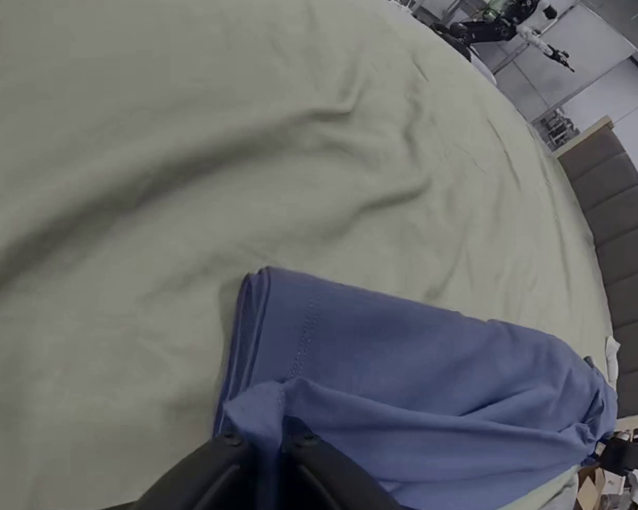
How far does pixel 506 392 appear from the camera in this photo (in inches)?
6.88

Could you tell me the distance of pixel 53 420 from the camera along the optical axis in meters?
0.060

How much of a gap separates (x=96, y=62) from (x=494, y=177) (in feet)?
1.317

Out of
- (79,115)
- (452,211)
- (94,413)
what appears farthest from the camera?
(452,211)

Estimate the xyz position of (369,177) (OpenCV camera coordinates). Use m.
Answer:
(0.031, -0.047, 0.177)

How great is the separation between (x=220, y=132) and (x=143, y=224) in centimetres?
6.2

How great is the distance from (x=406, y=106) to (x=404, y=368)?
23.8 cm

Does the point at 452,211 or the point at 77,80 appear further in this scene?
the point at 452,211

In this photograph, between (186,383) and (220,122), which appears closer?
(186,383)

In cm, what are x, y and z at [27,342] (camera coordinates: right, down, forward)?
(-9.7, 2.7, 6.3)

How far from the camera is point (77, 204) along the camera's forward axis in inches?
3.44

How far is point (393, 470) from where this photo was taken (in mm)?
124

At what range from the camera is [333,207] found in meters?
0.151

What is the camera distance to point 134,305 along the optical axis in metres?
0.090

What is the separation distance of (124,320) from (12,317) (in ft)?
0.145

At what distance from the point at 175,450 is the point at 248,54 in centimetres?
23.3

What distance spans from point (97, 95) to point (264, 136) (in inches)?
3.57

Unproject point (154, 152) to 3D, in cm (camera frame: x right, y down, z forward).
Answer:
(-6.9, -4.7, 11.1)

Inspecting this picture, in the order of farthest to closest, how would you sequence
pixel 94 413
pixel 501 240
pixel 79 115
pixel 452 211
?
pixel 501 240 → pixel 452 211 → pixel 79 115 → pixel 94 413

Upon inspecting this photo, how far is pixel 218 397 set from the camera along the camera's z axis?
0.312 ft

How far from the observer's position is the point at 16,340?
0.060m

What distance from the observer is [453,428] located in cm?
14.1

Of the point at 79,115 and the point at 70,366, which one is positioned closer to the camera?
the point at 70,366
